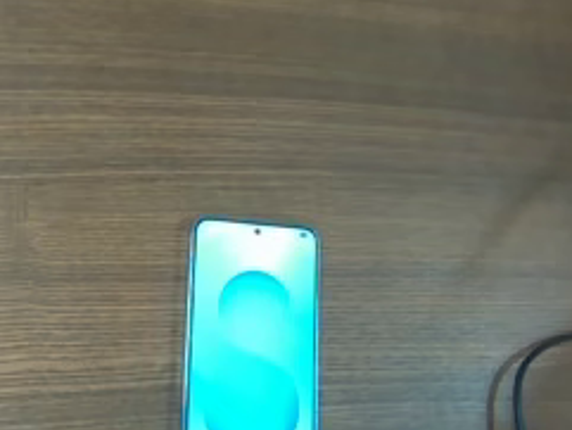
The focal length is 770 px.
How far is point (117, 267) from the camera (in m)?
0.392
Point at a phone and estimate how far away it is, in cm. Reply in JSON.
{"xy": [252, 310], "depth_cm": 39.9}
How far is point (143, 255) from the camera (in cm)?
39.7
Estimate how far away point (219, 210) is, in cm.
41.3
